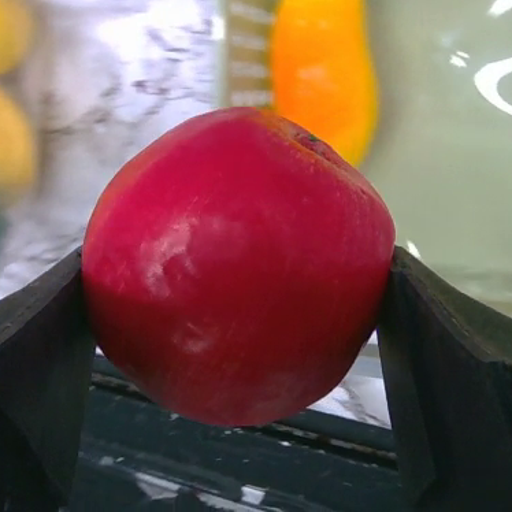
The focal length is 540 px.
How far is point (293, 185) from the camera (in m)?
0.110
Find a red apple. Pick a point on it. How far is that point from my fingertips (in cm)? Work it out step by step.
Where the fingertips would meet: pixel (250, 257), depth ≈ 14.9 cm
Red apple: pixel (237, 252), depth ≈ 10.3 cm
Ahead = object depth - fingertip depth = 10.3 - 14.9 = -4.6 cm
Right of the fingertips ≈ -0.1 cm
Down from the fingertips ≈ -0.7 cm
Total distance = √(ahead² + right² + down²) = √((-4.6)² + (-0.1)² + (-0.7)²) = 4.7 cm
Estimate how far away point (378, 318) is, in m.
0.127
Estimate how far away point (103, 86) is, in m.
0.374
